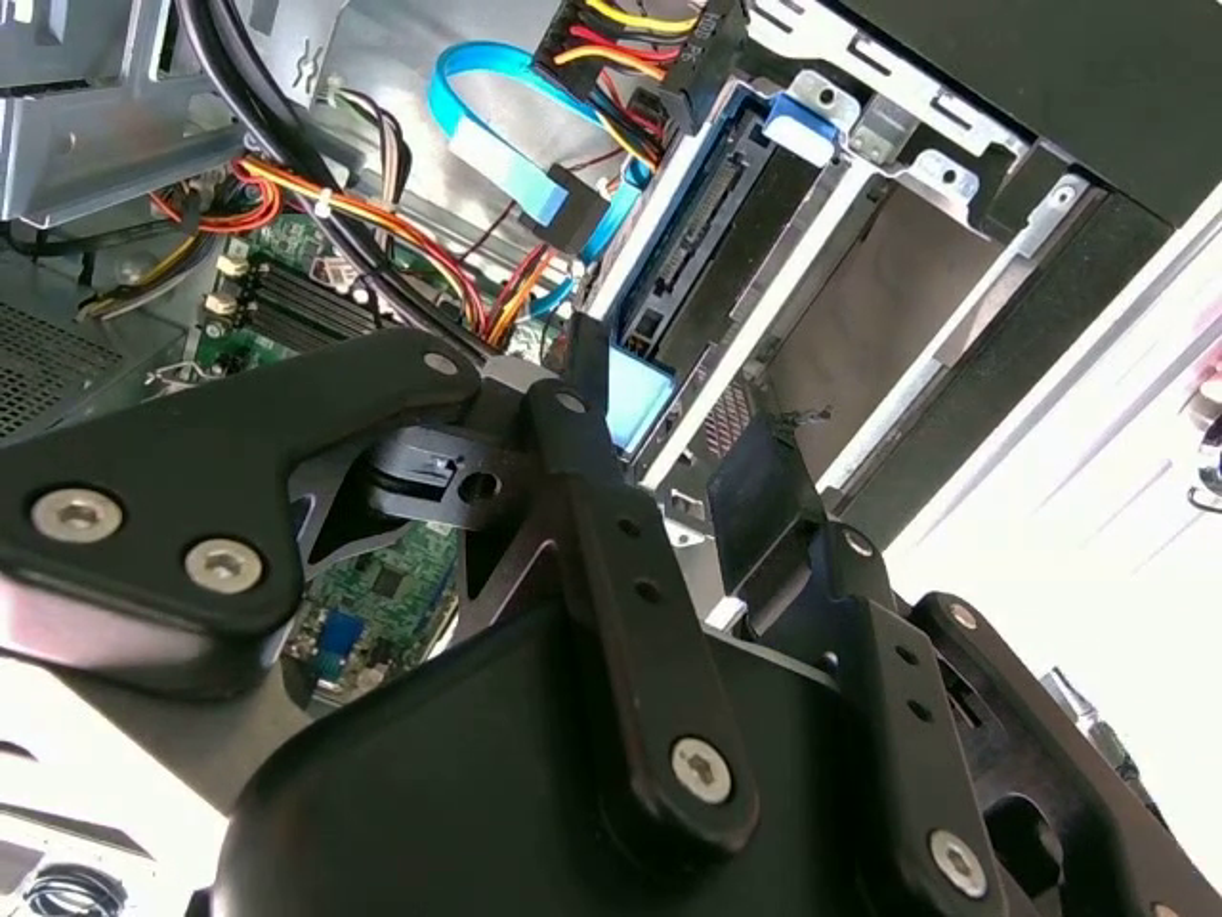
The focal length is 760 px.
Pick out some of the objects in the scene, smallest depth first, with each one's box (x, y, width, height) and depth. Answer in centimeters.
- black cable bundle: [176, 0, 319, 359]; 20.4 cm
- black cable bundle: [342, 90, 70, 113]; 28.5 cm
- green circuit board: [246, 214, 82, 59]; 34.0 cm
- black cable bundle: [0, 220, 178, 40]; 35.1 cm
- green circuit board: [195, 329, 99, 45]; 36.6 cm
- green circuit board: [306, 523, 152, 146]; 44.1 cm

